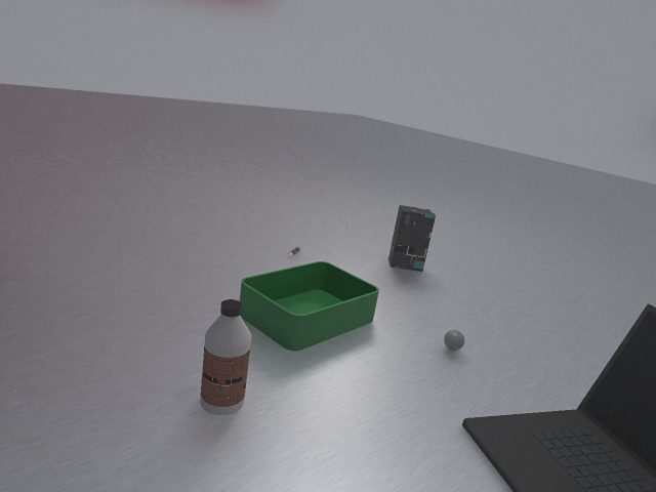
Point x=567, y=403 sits 91 cm from the camera.
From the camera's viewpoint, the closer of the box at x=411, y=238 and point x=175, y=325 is point x=175, y=325.
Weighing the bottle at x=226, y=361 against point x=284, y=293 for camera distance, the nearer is the bottle at x=226, y=361.
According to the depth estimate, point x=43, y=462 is 61 cm from the camera.
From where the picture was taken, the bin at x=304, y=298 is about 115 cm away.
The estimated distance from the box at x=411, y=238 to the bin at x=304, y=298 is 42 cm.
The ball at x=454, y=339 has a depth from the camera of 101 cm.
